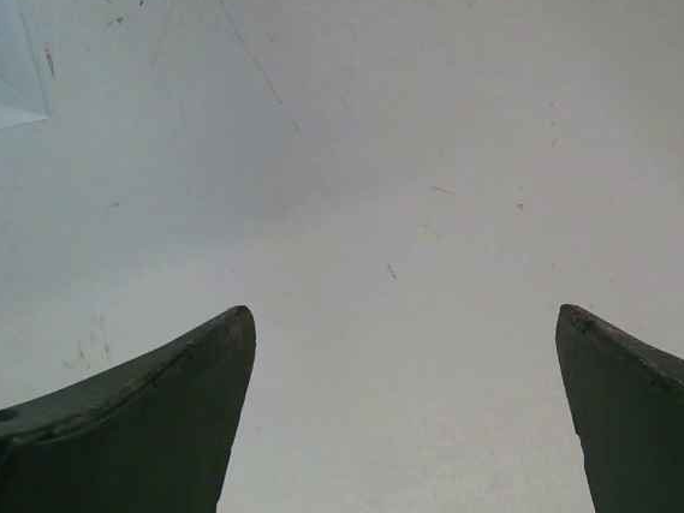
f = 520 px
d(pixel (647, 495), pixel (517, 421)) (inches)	10
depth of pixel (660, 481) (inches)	3
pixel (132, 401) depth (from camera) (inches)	4
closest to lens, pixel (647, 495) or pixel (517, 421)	pixel (647, 495)
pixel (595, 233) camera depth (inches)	14
